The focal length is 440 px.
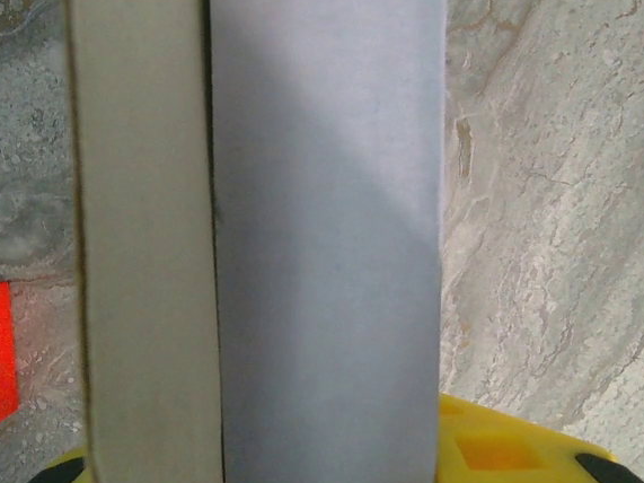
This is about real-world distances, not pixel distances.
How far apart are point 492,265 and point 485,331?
2.9cm

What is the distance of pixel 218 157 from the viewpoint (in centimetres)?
5.2

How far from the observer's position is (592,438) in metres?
0.196

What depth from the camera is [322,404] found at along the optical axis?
55 mm

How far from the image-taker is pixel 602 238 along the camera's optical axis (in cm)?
19.0

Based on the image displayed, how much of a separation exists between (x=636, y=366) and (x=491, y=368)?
65mm

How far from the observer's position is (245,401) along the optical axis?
5.5cm

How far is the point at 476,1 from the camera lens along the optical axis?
0.184 meters

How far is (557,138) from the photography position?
0.187m

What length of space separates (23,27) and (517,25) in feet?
0.689

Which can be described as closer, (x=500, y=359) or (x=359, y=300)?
(x=359, y=300)

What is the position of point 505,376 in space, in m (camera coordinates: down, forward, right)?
(0.060, 0.195, 0.082)

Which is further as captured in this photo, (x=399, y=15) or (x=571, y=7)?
(x=571, y=7)

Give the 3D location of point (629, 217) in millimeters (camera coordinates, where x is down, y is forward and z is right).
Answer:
(-10, 189, 133)

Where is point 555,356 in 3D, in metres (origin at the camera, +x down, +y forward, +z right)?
(0.051, 0.194, 0.103)

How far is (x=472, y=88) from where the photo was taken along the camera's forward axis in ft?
0.613

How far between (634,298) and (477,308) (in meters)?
0.069

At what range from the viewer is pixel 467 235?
191 millimetres

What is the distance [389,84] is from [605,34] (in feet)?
0.611

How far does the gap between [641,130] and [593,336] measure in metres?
0.091

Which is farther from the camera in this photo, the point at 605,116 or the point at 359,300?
the point at 605,116
